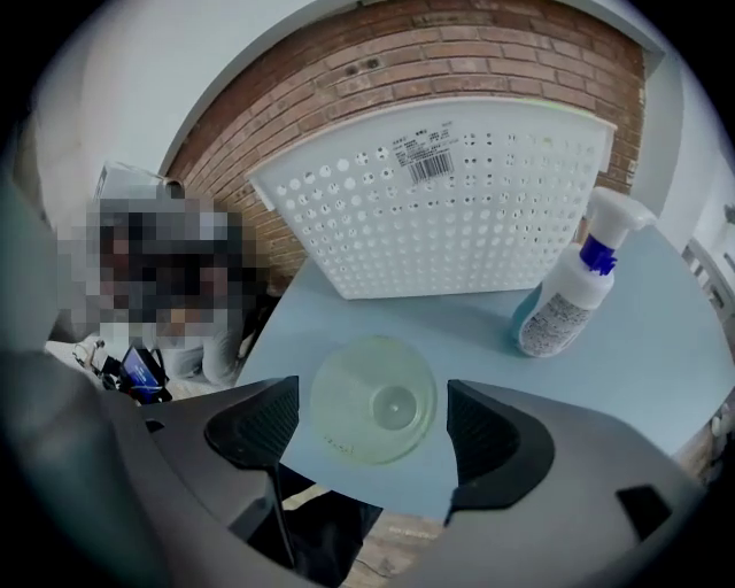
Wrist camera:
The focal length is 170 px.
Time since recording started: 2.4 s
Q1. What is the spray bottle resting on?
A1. A light blue tabletop

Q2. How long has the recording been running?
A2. The recording has been running for 2.4 seconds.

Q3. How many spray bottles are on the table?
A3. There is one spray bottle on the table.

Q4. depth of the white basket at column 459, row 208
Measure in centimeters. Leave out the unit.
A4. 13.5

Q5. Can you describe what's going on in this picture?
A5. A gripper with two dark-padded jaws is positioned around a translucent cup on a light blue table, with a white perforated basket and a spray bottle nearby and a brick wall behind.

